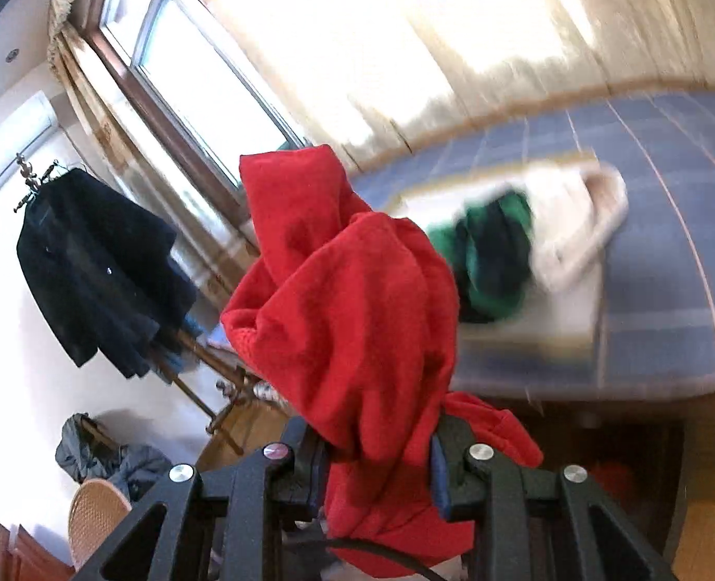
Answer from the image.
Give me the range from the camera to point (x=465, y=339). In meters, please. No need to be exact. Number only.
0.23

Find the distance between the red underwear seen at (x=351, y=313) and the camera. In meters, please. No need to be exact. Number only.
0.08

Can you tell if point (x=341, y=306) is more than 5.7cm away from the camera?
Yes

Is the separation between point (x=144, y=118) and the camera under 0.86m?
No

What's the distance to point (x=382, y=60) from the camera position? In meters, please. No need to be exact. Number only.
0.54

